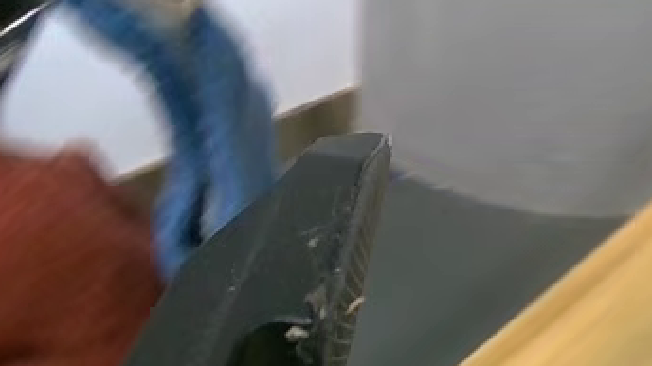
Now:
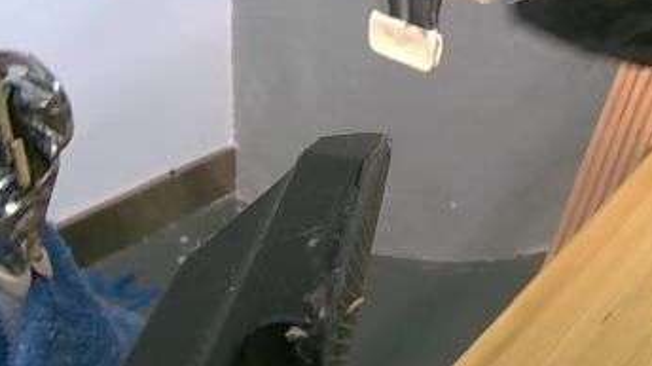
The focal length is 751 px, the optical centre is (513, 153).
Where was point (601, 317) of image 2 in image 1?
out of view
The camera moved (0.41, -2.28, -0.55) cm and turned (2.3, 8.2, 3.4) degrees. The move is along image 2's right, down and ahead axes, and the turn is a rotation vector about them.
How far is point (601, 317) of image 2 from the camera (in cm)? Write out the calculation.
In image 1: out of view, so can't triangulate
Estimated depth ≈ 37.3 cm
